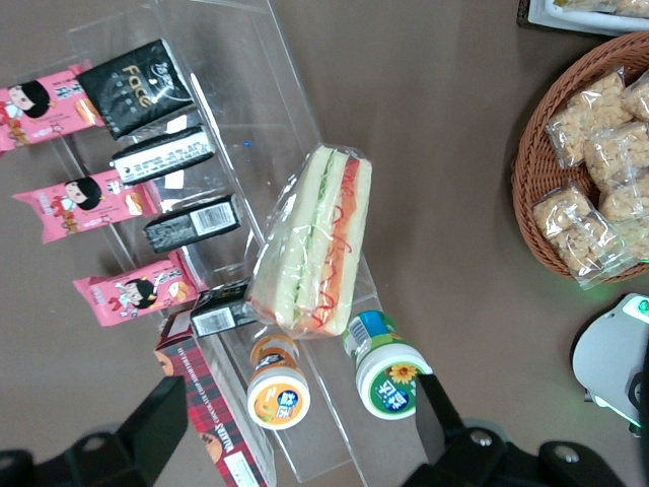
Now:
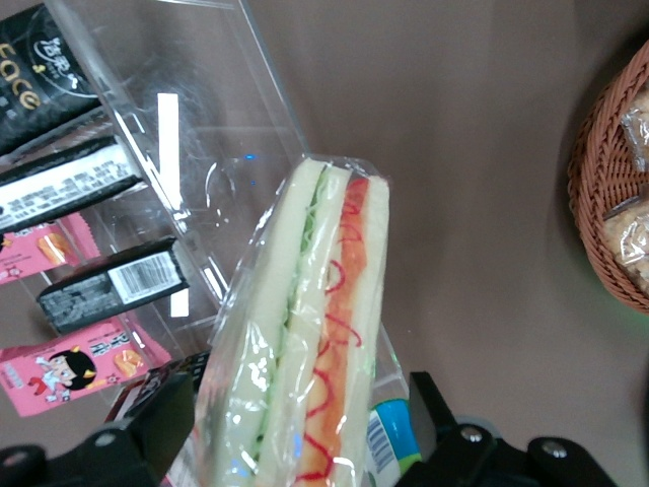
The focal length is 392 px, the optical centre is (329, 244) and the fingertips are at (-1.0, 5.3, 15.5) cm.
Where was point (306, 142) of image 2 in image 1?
[320, 135]
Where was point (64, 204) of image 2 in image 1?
[167, 168]
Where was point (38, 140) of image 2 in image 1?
[144, 126]
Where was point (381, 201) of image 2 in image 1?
[366, 174]
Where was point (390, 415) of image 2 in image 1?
[368, 317]
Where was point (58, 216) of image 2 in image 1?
[159, 176]
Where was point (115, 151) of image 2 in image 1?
[201, 136]
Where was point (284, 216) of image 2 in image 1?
[308, 179]
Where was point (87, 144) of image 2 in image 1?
[185, 130]
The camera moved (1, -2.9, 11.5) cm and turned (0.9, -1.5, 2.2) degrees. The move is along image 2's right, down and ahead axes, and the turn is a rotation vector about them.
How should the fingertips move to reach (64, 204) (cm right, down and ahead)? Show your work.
Match in image 1: (167, 168)
Lens distortion: small
With the camera's turn undone = (167, 168) rotated by (-0.9, 1.5, -2.2) degrees = (177, 181)
Shift in x = 177 - 64 = 113 px
Pixels from centre = 177 - 329 = -152 px
Depth = (focal length * move right - pixels from centre * move ahead) / shift = (392 * 1 - (-152) * 11.5) / 113 = (392 - (-1748)) / 113 = 2140 / 113 = 18.9 cm
Right of the camera = (x - centre x) * depth / focal length = (64 - 329) * 18.9 / 392 = -12.8 cm
Down from the camera = (y - centre y) * depth / focal length = (204 - 244) * 18.9 / 392 = -1.9 cm
From the fingertips = (right, down, depth) - fingertips = (-12.8, -1.9, 18.9) - (-1.0, 5.3, 15.5) = (-11.8, -7.2, 3.4) cm
Between the fingers? no
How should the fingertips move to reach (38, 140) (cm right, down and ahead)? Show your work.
Match in image 1: (144, 126)
Lens distortion: small
With the camera's turn undone = (144, 126) rotated by (-0.9, 1.5, -2.2) degrees = (153, 141)
Shift in x = 153 - 38 = 115 px
Pixels from centre = 153 - 329 = -176 px
Depth = (focal length * move right - pixels from centre * move ahead) / shift = (392 * 1 - (-176) * 11.5) / 115 = (392 - (-2024)) / 115 = 2416 / 115 = 21.0 cm
Right of the camera: about -15.8 cm
Down from the camera: about -5.6 cm
From the fingertips = (right, down, depth) - fingertips = (-15.8, -5.6, 21.0) - (-1.0, 5.3, 15.5) = (-14.8, -10.9, 5.5) cm
Between the fingers? no
